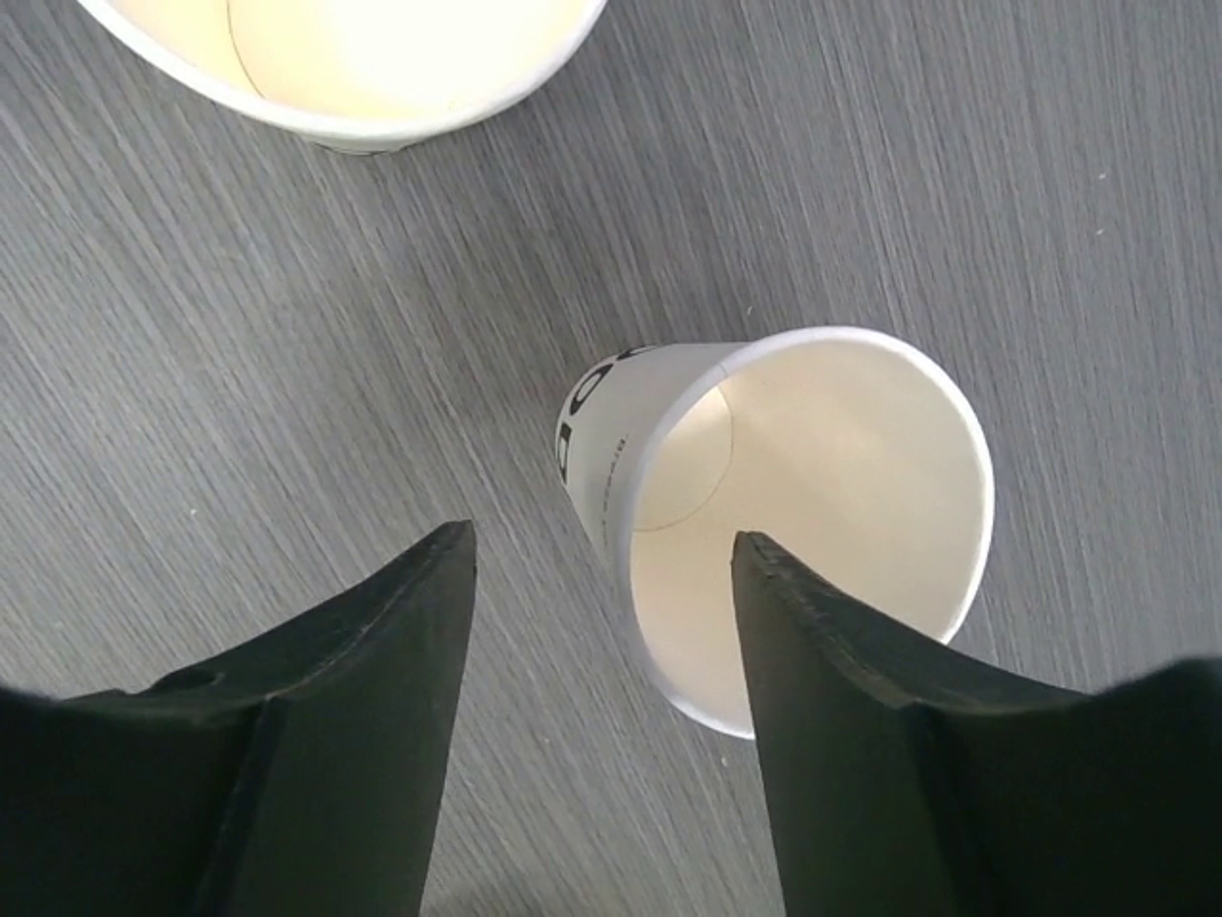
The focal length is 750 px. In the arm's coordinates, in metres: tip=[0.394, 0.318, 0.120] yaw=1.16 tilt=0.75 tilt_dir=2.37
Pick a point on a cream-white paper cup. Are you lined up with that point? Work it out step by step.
Cream-white paper cup: pixel (829, 440)
Spot straight below the gripper: (600, 547)
Offset right in the picture: about 0.077 m
Offset up in the picture: about 0.013 m
Picture right, in the arm's axes = (cos(yaw), sin(yaw)) = (cos(1.16), sin(1.16)) = (0.399, 0.917)
Picture up, in the arm's axes = (-sin(yaw), cos(yaw)) = (-0.917, 0.399)
Move = offset right * picture right + offset up * picture up = 0.077 * (0.399, 0.917) + 0.013 * (-0.917, 0.399) = (0.019, 0.076) m
New position = tip + move = (0.394, 0.318) + (0.019, 0.076) = (0.413, 0.394) m
Length of the move = sqrt(0.019^2 + 0.076^2) = 0.078 m
Lined up (within 0.02 m)? 0.078 >= 0.02, so no
